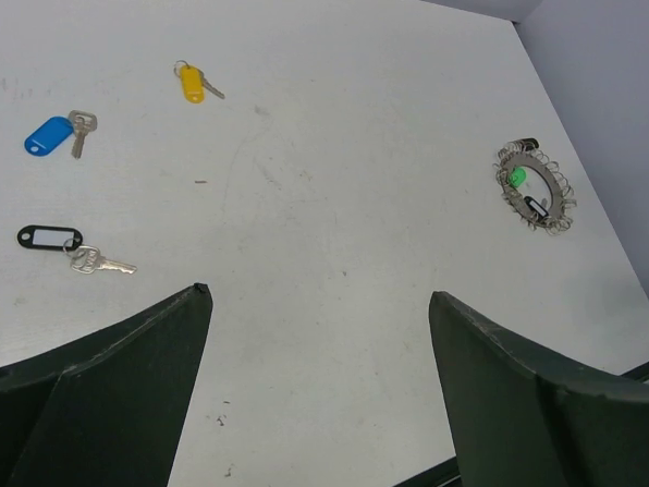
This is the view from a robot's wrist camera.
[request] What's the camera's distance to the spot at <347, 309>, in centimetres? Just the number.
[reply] 46.9
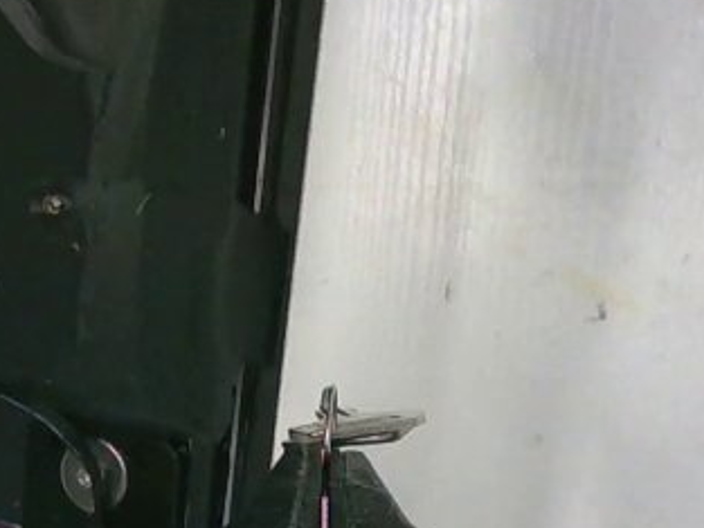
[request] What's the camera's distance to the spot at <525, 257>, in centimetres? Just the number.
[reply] 29.1
